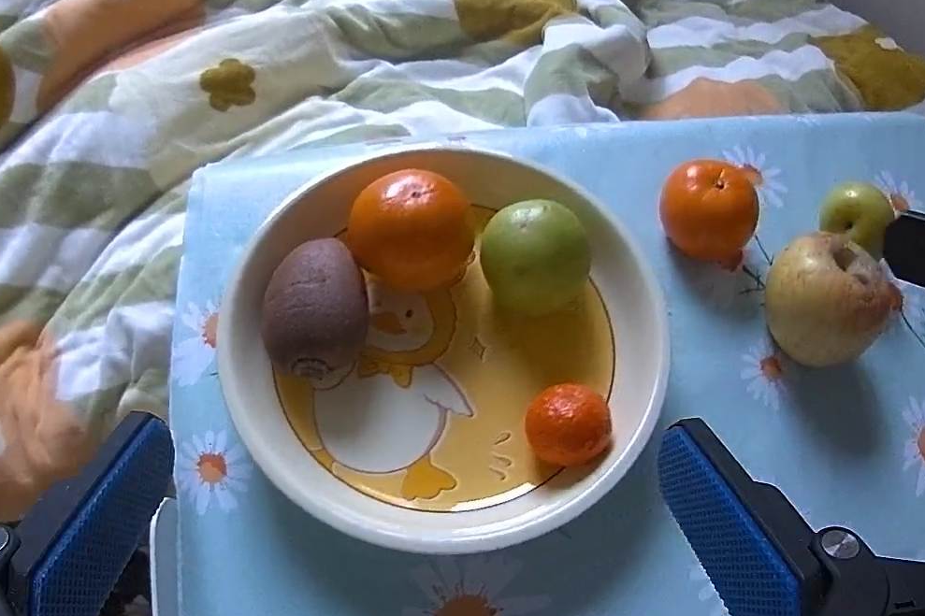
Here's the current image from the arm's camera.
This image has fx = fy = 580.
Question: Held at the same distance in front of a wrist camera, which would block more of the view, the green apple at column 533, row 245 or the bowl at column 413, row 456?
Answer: The bowl

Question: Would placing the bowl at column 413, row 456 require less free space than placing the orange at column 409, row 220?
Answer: No

